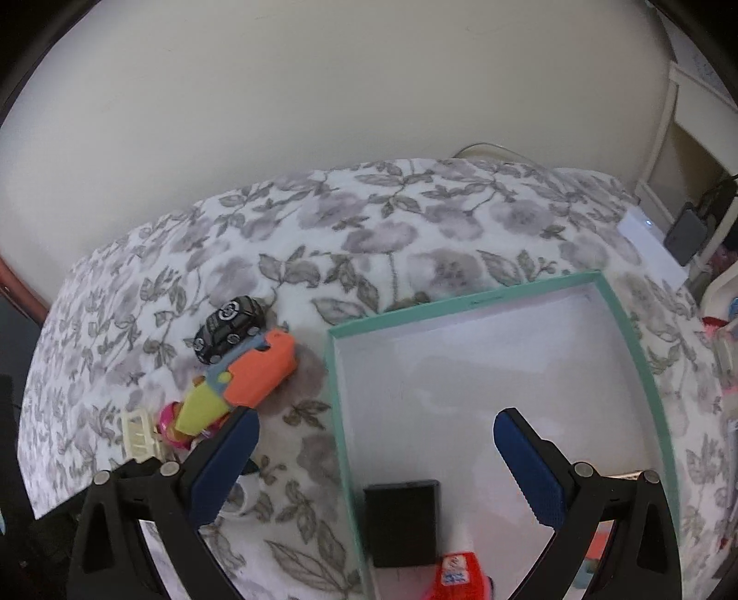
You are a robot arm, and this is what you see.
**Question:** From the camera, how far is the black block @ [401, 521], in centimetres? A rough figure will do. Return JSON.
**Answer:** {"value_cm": 12}

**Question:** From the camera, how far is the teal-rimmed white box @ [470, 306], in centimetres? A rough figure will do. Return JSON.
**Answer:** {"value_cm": 19}

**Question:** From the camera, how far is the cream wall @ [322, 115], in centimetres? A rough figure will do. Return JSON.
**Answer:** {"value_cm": 30}

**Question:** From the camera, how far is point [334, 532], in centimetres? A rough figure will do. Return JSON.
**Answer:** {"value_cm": 15}

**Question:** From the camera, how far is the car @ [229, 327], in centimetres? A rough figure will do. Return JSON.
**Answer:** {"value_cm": 21}

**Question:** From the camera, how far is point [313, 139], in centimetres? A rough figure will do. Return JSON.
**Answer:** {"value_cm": 33}

